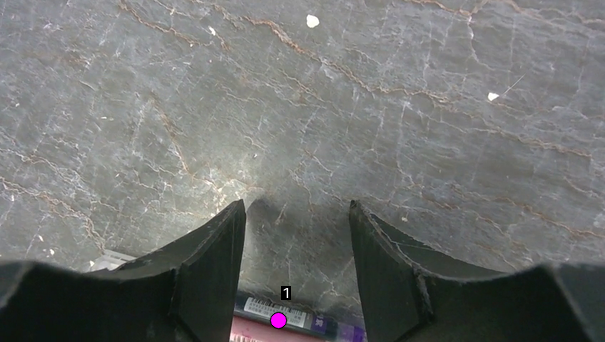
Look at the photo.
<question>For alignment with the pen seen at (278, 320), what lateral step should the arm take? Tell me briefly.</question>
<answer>For the pen seen at (278, 320): 0.9 cm to the left.</answer>
